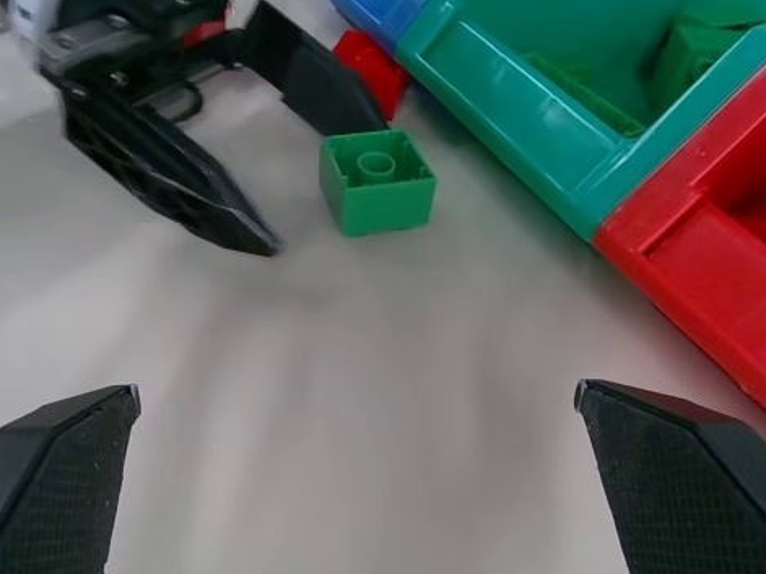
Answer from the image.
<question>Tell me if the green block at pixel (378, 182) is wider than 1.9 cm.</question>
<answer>yep</answer>
